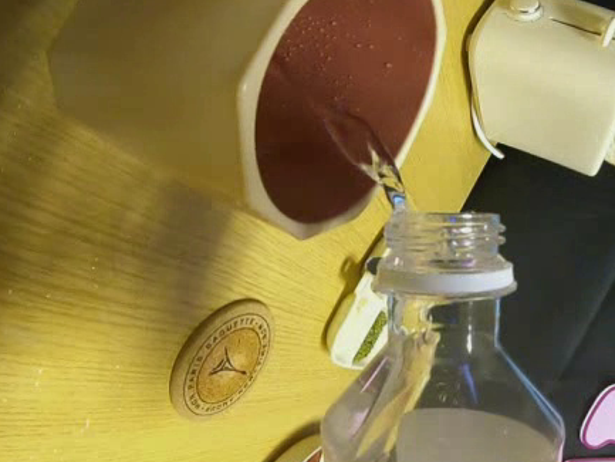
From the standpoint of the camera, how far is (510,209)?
2.084 feet

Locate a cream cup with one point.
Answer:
(254, 77)

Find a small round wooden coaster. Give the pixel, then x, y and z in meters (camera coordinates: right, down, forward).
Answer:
(223, 360), at (-0.058, 0.091, 0.287)

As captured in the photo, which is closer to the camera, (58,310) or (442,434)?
(442,434)

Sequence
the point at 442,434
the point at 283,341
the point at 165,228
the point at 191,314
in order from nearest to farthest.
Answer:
the point at 442,434 → the point at 165,228 → the point at 191,314 → the point at 283,341

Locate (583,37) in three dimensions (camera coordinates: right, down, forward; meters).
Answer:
(0.212, -0.198, 0.312)

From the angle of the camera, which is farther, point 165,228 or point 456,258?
point 165,228

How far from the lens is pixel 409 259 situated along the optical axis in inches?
3.95

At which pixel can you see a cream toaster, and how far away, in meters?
(556, 77), 0.326 meters

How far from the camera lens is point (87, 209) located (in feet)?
0.63

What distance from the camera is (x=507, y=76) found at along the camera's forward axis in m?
0.35

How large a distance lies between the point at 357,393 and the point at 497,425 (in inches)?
1.36

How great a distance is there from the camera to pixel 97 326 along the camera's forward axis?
8.38 inches

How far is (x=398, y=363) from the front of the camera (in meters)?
0.10

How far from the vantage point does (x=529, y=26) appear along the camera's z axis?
0.34 meters

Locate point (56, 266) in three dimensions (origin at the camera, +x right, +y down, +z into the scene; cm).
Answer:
(-11.4, 1.3, 18.5)

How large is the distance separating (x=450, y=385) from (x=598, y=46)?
366 millimetres

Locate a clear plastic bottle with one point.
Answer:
(439, 438)

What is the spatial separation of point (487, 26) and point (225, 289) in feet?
1.08

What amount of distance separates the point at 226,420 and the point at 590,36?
1.505 ft

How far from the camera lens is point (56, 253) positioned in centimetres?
18.3
